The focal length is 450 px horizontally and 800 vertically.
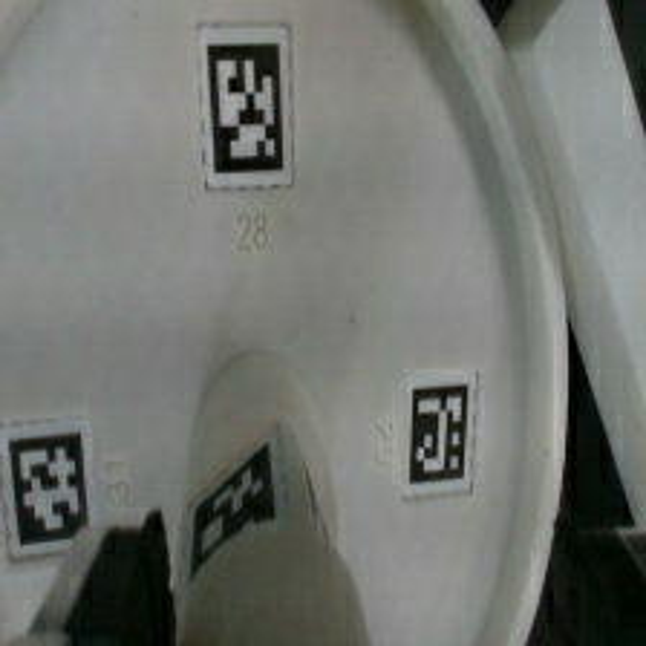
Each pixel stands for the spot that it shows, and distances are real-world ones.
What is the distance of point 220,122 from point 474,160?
0.259ft

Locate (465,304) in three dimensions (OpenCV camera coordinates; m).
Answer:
(0.046, -0.003, 0.153)

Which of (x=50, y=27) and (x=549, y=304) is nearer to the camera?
(x=50, y=27)

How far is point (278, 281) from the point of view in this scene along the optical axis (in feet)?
0.466

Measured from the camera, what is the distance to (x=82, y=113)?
4.96 inches

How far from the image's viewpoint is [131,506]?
14.4cm

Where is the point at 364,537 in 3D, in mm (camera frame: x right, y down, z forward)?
(13, 44, 160)

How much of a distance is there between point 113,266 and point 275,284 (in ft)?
0.152

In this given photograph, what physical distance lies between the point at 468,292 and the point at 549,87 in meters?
0.043

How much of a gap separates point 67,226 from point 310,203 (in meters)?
0.069

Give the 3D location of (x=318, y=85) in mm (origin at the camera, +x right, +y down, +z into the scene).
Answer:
(-3, -39, 135)

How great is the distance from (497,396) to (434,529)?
0.114ft

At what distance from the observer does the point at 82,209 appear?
0.425 feet

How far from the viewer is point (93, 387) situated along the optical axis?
13.4 centimetres

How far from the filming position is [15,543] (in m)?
0.142

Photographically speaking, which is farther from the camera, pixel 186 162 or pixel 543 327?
pixel 543 327

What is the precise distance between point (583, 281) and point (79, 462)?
16.0 centimetres

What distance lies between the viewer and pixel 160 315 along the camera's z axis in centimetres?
13.3

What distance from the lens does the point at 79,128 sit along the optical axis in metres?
0.126

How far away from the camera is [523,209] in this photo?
0.144 metres

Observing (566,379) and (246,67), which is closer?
(246,67)
